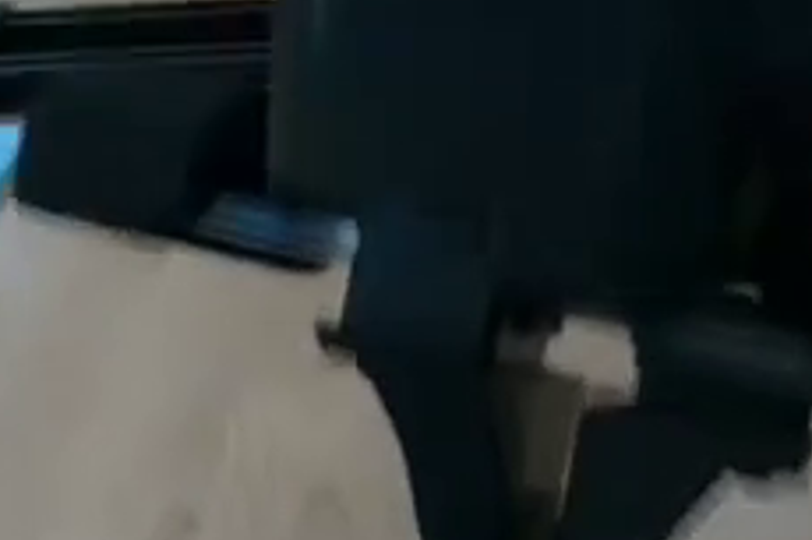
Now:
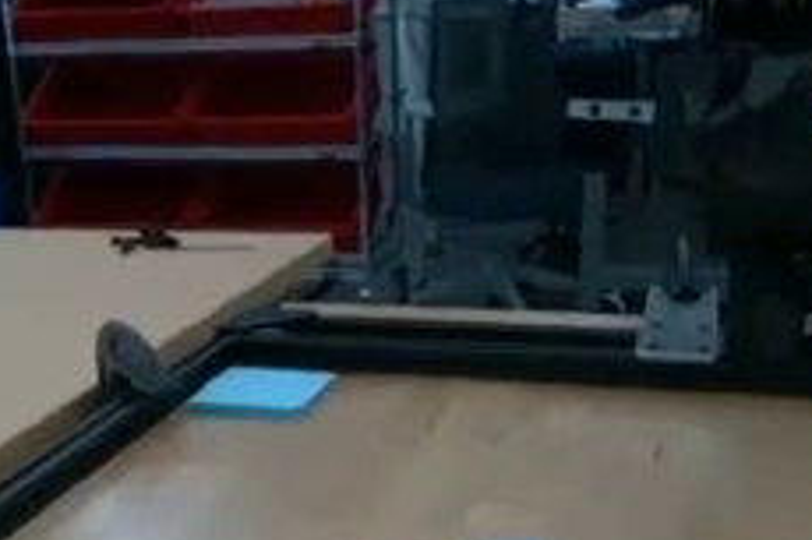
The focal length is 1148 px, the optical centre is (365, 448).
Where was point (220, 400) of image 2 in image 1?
out of view
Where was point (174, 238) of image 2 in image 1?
out of view
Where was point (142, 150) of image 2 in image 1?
out of view
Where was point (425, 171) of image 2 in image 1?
out of view
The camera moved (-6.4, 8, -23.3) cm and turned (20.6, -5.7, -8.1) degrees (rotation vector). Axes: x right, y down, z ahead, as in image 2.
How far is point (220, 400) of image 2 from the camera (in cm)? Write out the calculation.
In image 1: out of view, so can't triangulate
Depth ≈ 72.2 cm
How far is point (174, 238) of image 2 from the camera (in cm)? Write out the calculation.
In image 1: out of view, so can't triangulate
Depth ≈ 124.0 cm
